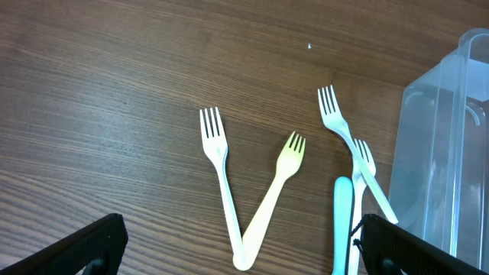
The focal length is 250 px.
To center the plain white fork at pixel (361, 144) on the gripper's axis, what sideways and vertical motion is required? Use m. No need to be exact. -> right 0.14 m, down 0.07 m
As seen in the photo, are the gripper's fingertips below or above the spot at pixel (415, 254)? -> above
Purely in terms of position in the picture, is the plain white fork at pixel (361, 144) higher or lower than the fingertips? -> higher
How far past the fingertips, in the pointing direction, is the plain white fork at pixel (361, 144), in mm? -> 193 mm
